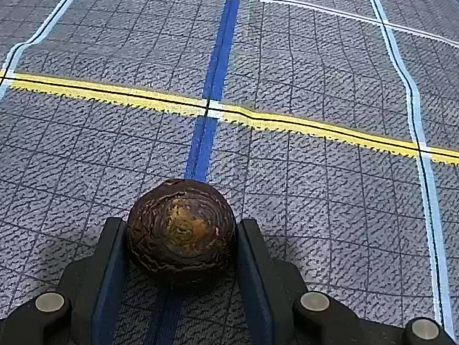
I'd like to know the width of the dark wrinkled fruit. Use centimeters.
Answer: 3.3 centimeters.
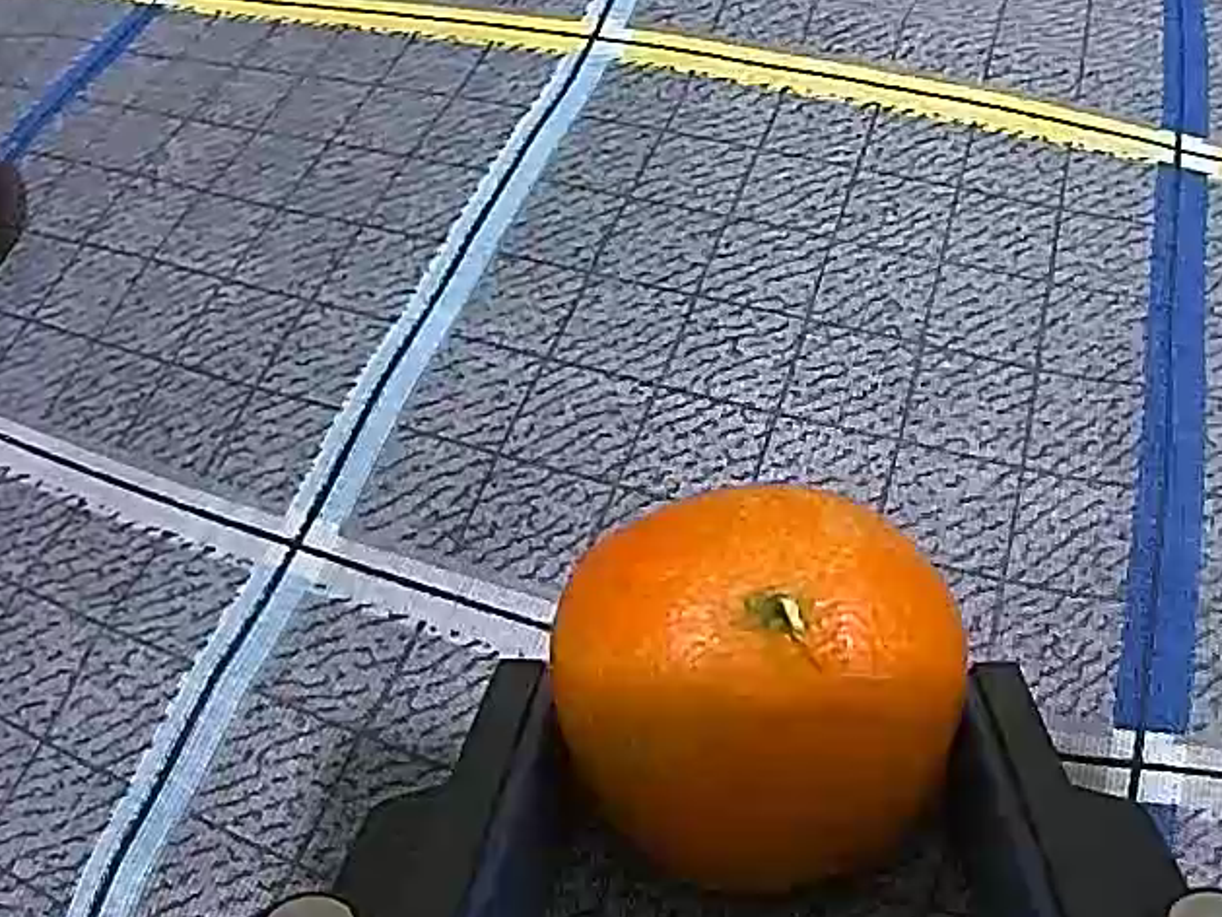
I'd like to know the width of the mandarin at [754, 657]. Use centimeters.
Answer: 3.7 centimeters.
